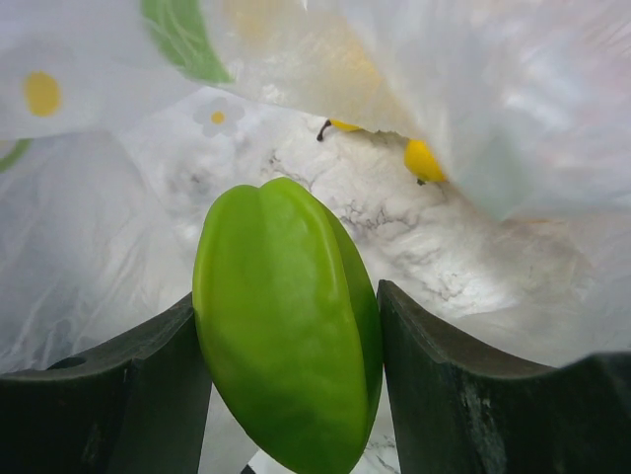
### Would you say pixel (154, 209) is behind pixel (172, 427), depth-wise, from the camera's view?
yes

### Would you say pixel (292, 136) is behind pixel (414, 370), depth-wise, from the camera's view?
yes

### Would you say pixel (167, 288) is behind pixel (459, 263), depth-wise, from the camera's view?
yes

